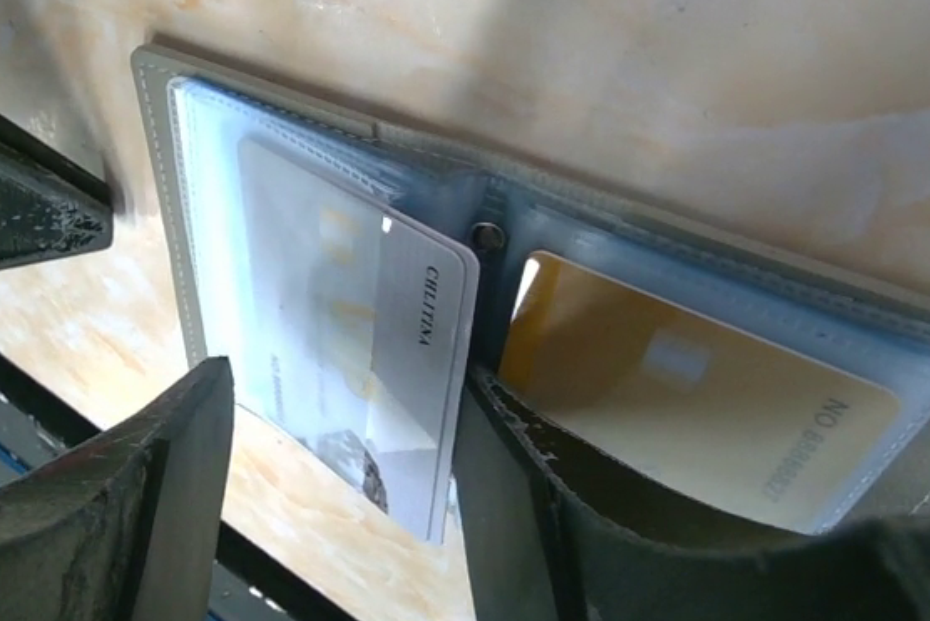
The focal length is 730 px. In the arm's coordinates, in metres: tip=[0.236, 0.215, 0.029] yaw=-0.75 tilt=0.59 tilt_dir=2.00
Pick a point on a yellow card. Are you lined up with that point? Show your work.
Yellow card: pixel (746, 424)
Going straight down, the gripper lands at: (345, 363)
Offset right in the image ≈ 0.072 m
Offset up in the image ≈ 0.023 m, ignoring height (the point only appears below the landing spot because of the viewpoint)
Image right, in the arm's axes = (cos(yaw), sin(yaw)) = (cos(-0.75), sin(-0.75)) = (0.732, -0.682)
Image up, in the arm's axes = (-sin(yaw), cos(yaw)) = (0.682, 0.732)
Move = offset right · image right + offset up · image up = 0.072 · (0.732, -0.682) + 0.023 · (0.682, 0.732) = (0.068, -0.032) m
Goal = tip + move = (0.236, 0.215) + (0.068, -0.032) = (0.304, 0.183) m
Length of the move = √(0.068² + (-0.032)²) = 0.075 m
Lined up (within 0.02 m)? 0.075 ≥ 0.02, so no
